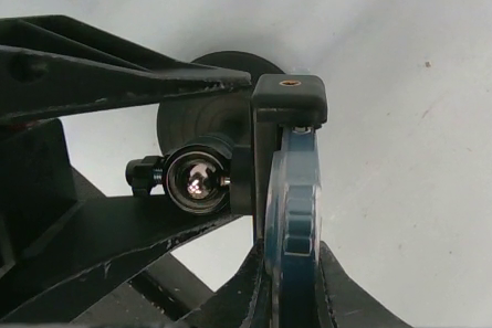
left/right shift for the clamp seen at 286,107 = Left 0.2 centimetres
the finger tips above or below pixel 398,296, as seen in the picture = Above
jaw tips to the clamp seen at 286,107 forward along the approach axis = 3.8 centimetres
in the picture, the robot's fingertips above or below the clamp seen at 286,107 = Below
